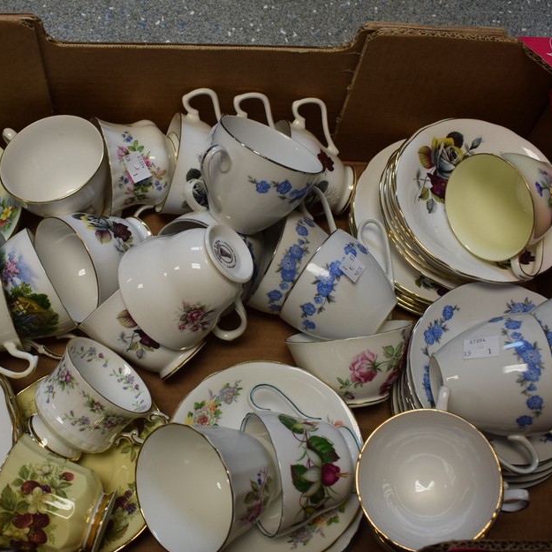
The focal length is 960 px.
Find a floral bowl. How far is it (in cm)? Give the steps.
Pixel: (356, 361)
Endpoints: (295, 363), (404, 359)
Size in pixels = sqrt((404 - 295)^2 + (363 - 359)^2) = 109 px
Actual size: about 7.2 cm
Distance = focal length * actual size / size in pixels = 960 * 7.2 / 109 = 63.4 cm
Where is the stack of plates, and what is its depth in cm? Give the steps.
Pixel: (423, 209)
Endpoints: (430, 124), (446, 291)
Size in pixels = sqrt((446 - 430)^2 + (291 - 124)^2) = 168 px
Actual size: about 12.3 cm
Distance = focal length * actual size / size in pixels = 960 * 12.3 / 168 = 70.3 cm
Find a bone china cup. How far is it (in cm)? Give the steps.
Pixel: (430, 481)
Endpoints: (358, 465), (527, 501)
Size in pixels = sqrt((527 - 358)^2 + (501 - 465)^2) = 173 px
Actual size: about 11.0 cm
Distance = focal length * actual size / size in pixels = 960 * 11.0 / 173 = 61.0 cm
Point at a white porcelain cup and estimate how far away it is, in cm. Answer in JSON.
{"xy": [504, 382], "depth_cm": 60.0}
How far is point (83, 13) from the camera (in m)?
0.958
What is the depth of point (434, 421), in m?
0.611
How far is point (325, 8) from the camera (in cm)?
97.6
